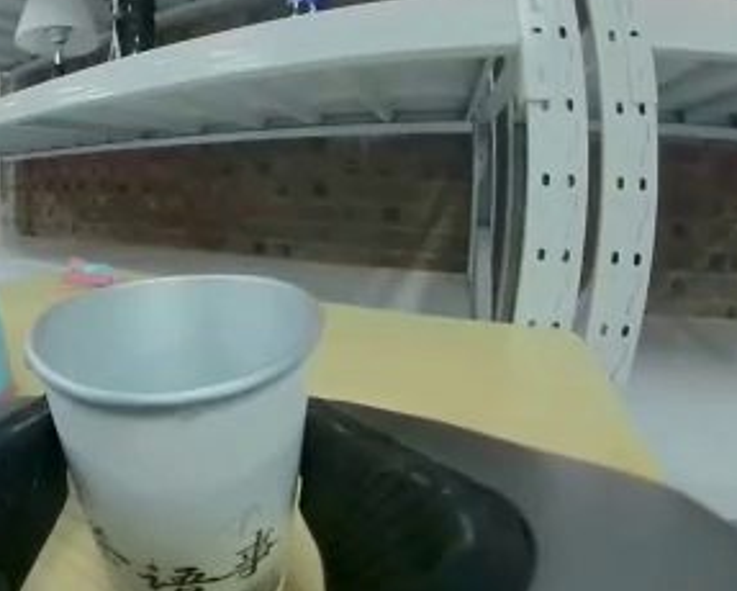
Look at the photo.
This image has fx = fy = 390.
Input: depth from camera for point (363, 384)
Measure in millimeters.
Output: 268 millimeters.
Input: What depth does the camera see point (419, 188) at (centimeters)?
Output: 95.7 centimeters.
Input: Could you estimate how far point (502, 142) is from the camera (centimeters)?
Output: 83.4 centimeters.
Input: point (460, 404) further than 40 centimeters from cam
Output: No.
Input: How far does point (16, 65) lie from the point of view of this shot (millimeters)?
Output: 990 millimeters.
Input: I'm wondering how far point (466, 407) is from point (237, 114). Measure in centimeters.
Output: 68.0 centimeters.
